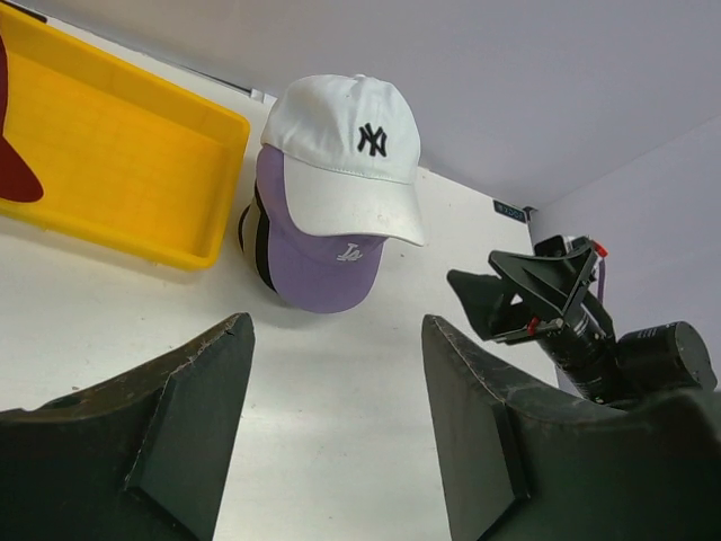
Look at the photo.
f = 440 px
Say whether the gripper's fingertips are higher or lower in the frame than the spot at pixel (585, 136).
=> Lower
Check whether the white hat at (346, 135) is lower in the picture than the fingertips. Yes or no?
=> No
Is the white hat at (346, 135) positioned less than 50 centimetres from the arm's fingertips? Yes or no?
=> Yes
